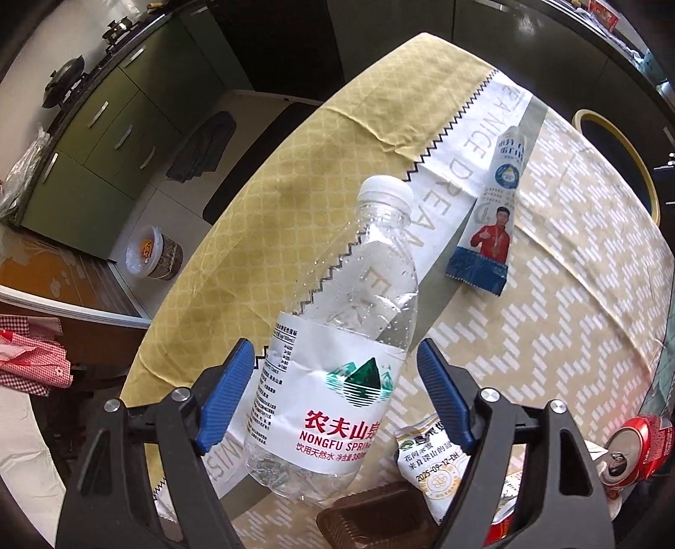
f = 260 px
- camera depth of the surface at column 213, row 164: 46in.
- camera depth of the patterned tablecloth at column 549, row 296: 5in.
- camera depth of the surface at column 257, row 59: 34in.
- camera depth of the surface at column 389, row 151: 7in.
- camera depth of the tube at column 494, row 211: 5in.
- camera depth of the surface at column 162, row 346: 6in.
